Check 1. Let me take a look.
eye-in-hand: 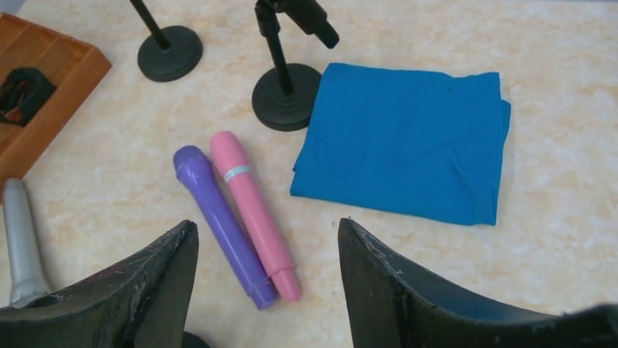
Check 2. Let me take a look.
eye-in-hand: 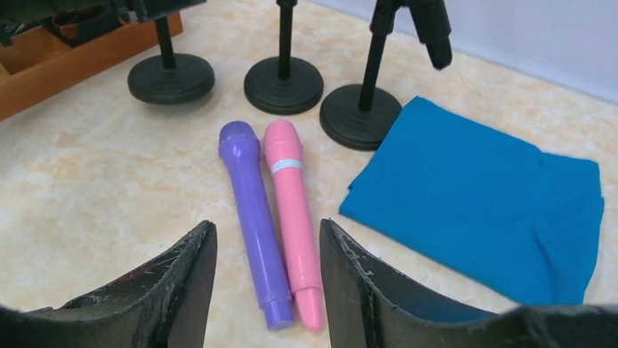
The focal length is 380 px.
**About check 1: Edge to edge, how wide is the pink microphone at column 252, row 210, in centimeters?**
3.5 centimetres.

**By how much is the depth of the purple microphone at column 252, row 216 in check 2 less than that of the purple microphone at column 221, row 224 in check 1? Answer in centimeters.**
7.9 centimetres.

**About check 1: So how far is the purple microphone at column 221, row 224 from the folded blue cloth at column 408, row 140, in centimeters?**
25.6 centimetres.

